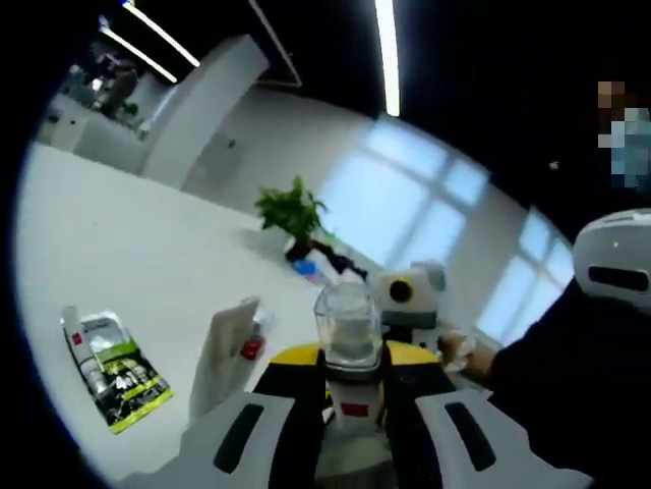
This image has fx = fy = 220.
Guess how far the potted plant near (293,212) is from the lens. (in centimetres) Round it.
100
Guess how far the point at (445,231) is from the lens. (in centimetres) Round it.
226
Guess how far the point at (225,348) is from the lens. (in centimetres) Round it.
13
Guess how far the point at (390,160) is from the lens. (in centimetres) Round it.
238
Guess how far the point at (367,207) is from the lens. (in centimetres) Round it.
238
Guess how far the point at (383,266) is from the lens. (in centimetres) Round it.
232
